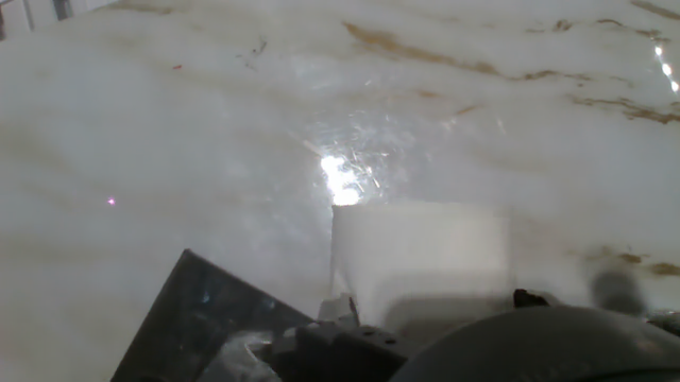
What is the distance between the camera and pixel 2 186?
0.968 feet

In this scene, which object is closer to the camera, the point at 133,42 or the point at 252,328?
the point at 252,328

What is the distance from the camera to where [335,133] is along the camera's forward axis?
0.947ft

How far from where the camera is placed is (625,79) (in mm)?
284

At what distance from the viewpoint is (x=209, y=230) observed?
0.286 meters

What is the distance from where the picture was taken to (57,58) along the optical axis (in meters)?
0.302

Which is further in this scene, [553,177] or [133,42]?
[133,42]

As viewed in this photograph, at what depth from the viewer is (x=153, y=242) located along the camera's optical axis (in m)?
0.287

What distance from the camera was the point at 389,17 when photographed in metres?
0.294

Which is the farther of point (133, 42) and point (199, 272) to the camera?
point (133, 42)

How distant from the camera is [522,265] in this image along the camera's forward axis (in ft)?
0.905

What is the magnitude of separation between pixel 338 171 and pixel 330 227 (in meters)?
0.034

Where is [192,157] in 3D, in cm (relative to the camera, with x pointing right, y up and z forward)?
(-9.3, 2.2, 29.1)

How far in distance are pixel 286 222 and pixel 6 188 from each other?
0.174 metres

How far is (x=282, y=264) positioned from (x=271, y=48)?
0.132 meters

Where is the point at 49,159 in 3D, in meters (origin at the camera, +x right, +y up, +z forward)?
(-0.182, 0.021, 0.295)

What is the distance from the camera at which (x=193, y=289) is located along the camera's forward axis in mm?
279

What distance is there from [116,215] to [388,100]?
6.99 inches

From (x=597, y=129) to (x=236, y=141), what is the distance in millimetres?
213

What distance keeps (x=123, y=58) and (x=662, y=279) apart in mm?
344

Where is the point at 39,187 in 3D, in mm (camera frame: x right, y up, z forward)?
(-187, 4, 294)
